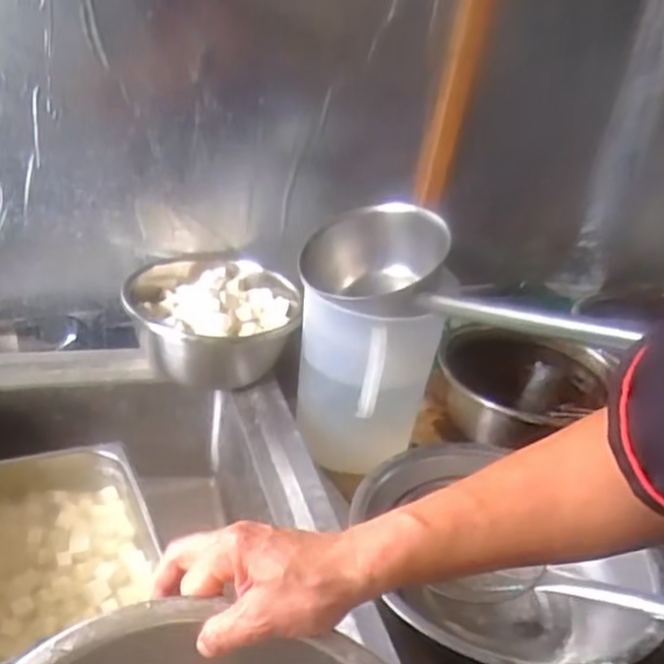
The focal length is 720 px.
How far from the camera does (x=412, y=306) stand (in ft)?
2.837

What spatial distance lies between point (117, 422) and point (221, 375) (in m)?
0.187

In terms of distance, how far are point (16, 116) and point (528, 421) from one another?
2.575 feet

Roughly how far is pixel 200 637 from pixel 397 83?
42.91 inches

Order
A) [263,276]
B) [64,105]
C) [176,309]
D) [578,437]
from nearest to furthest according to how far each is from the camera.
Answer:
[578,437] < [64,105] < [176,309] < [263,276]

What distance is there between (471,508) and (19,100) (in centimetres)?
77.2

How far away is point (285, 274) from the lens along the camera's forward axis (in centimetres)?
109.2

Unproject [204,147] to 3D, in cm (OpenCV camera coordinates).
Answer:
(-18.7, -26.3, 105.5)

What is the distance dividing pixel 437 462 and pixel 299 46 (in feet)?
2.382

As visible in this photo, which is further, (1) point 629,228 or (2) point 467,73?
(1) point 629,228

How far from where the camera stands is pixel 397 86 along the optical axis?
132.4 cm

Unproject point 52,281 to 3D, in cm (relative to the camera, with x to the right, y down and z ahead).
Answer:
(-42.2, -7.7, 105.6)

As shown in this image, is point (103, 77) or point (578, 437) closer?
point (578, 437)

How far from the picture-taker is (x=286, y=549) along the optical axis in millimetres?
445

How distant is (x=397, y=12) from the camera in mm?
1174

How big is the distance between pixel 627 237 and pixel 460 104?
38.8 cm

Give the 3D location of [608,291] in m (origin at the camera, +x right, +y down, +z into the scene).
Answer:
(0.468, -0.063, 1.363)

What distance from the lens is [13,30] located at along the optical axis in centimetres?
85.9

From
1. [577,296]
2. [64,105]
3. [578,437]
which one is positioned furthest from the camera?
[577,296]

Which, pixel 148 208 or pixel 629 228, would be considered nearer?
pixel 148 208

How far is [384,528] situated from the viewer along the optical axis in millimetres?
460

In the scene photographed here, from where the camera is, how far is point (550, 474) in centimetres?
46.2

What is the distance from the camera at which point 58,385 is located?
95.6 centimetres
